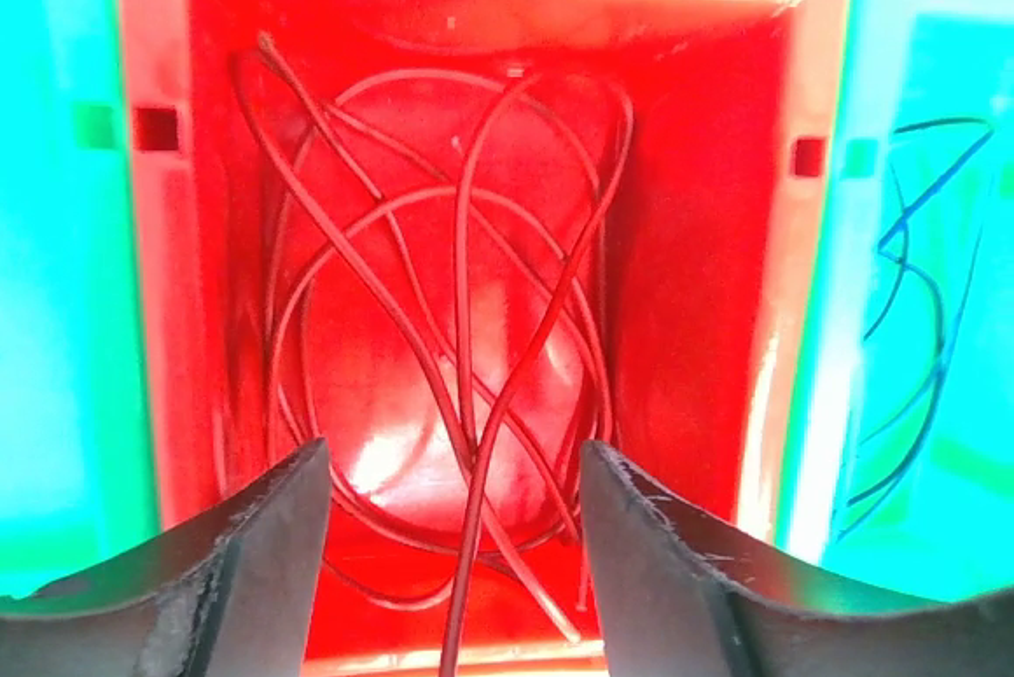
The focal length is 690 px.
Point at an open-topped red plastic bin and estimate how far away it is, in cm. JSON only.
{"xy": [717, 39], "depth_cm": 13.5}
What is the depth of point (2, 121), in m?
0.164
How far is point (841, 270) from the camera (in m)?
0.128
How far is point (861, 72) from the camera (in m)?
0.119
